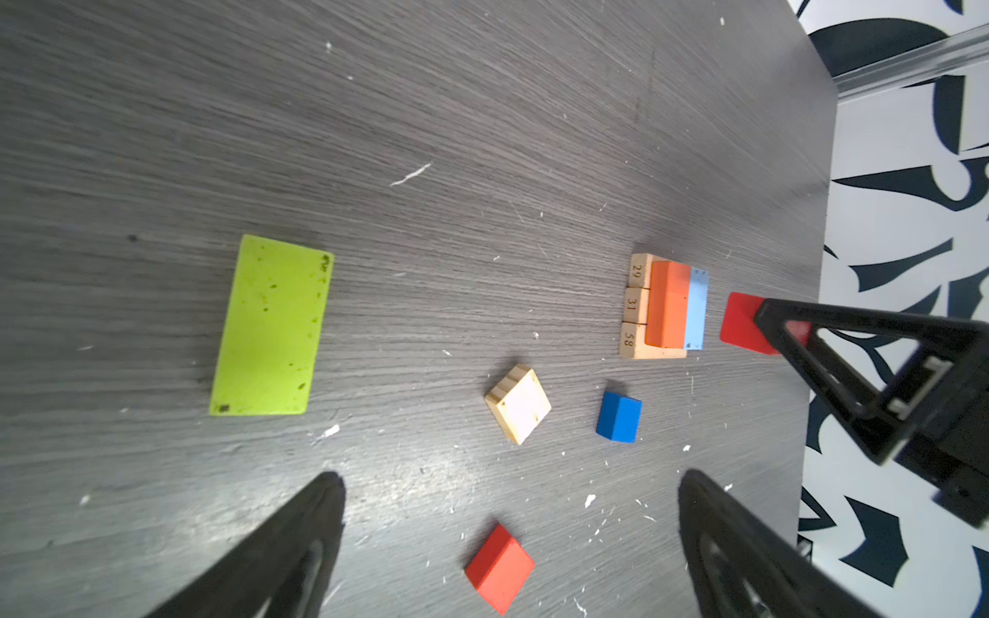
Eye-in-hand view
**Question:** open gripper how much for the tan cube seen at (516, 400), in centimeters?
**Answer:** 3.2

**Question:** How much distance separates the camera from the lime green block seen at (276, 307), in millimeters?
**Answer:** 127

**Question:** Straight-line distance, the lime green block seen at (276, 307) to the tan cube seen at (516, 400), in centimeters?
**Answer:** 12.3

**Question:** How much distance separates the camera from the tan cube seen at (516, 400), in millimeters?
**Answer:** 194

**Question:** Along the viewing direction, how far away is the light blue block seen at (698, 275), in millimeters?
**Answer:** 272

